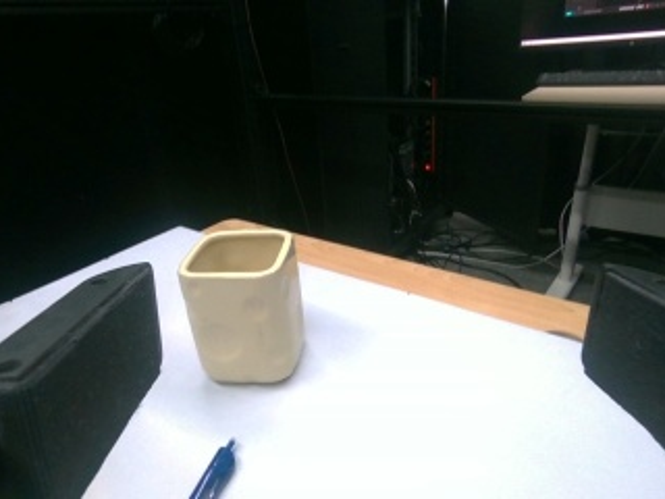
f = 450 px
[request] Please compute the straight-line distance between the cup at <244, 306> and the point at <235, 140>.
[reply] 133.1 centimeters.
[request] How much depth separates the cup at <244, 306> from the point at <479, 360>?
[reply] 5.5 centimeters.
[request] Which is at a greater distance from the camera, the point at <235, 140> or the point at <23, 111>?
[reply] The point at <235, 140>.
